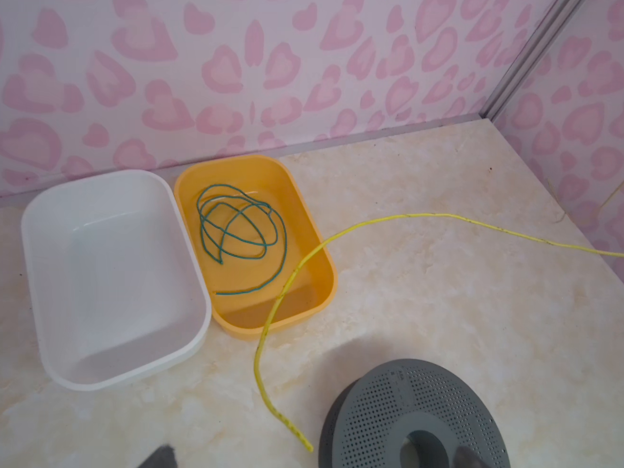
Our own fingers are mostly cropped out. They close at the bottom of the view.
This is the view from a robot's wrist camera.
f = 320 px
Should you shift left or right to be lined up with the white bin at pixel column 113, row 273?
Left.
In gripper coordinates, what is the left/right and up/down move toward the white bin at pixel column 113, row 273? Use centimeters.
Left by 25.2cm; down by 9.0cm.
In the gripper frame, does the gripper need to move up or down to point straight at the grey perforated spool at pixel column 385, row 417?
Down.
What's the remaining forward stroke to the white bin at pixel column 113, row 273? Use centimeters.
32.0cm.
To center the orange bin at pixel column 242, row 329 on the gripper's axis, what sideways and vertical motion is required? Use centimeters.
Left by 7.3cm; down by 11.5cm.
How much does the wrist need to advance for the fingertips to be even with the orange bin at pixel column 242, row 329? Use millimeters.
235mm.
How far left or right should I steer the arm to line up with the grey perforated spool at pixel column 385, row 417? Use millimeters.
Right by 84mm.
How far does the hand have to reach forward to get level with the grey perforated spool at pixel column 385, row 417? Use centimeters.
18.4cm.
